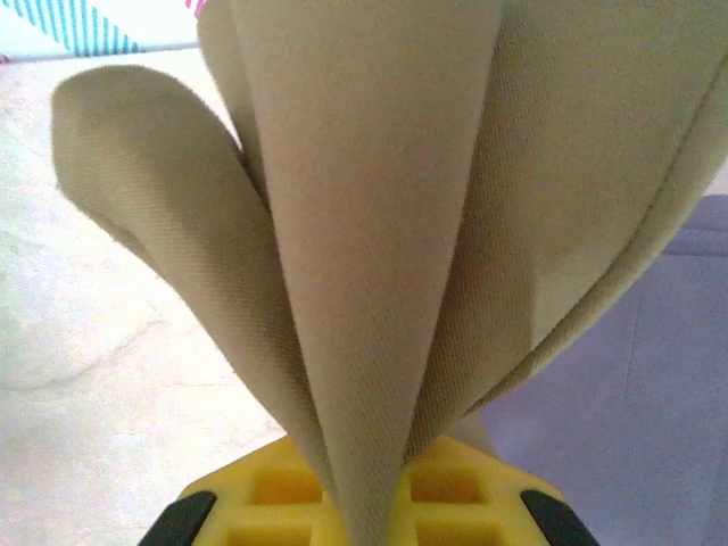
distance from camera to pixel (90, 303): 43.0 cm.
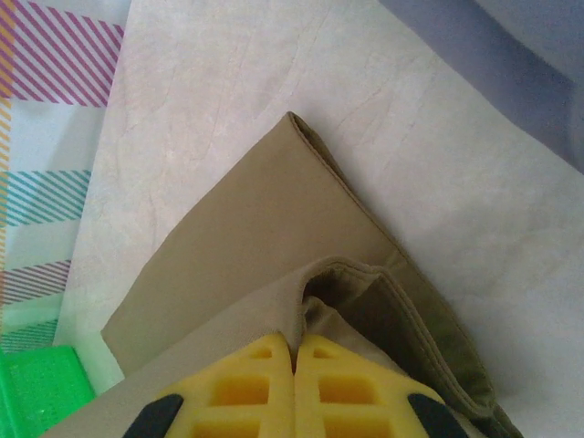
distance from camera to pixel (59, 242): 48.0 cm.
